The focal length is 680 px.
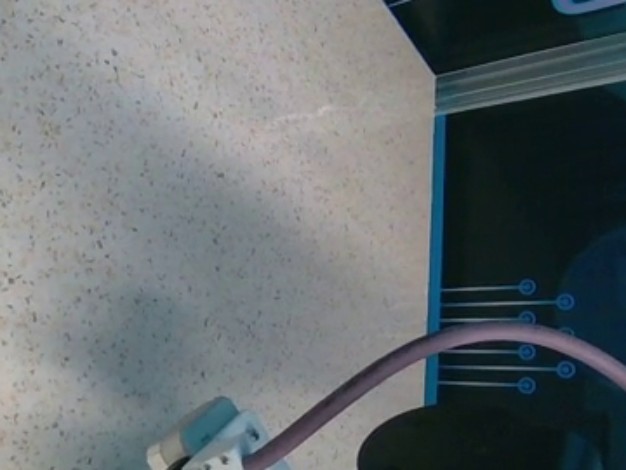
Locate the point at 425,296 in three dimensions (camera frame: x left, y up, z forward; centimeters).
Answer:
(-12.0, -6.9, 76.0)

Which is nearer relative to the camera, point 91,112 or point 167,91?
point 91,112

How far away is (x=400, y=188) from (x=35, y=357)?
49.0 centimetres

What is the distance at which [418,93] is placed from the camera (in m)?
0.796

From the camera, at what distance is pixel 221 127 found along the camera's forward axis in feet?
1.467

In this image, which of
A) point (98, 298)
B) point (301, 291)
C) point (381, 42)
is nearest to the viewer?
point (98, 298)

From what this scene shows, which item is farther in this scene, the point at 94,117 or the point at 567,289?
the point at 567,289

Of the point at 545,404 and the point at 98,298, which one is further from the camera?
the point at 545,404

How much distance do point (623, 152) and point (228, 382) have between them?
1.858 feet

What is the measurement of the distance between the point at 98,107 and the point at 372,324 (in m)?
0.362

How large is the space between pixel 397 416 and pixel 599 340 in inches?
22.65

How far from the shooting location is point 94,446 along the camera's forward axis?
32.2 centimetres

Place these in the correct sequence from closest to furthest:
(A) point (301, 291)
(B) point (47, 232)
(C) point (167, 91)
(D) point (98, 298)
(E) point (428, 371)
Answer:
1. (B) point (47, 232)
2. (D) point (98, 298)
3. (C) point (167, 91)
4. (A) point (301, 291)
5. (E) point (428, 371)

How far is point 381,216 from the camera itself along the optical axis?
0.675 m

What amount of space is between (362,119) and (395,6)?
0.189 m

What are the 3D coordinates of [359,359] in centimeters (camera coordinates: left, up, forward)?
(-3.9, -11.0, 60.0)

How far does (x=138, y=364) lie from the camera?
0.356 meters

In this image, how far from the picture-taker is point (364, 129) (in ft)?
2.144

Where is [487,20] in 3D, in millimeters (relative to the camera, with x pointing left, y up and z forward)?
(-187, 233, 788)

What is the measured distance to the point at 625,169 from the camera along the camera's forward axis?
78.8 centimetres

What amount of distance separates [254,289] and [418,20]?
0.453m

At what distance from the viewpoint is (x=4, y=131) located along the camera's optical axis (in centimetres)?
29.4

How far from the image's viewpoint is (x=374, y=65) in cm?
68.9
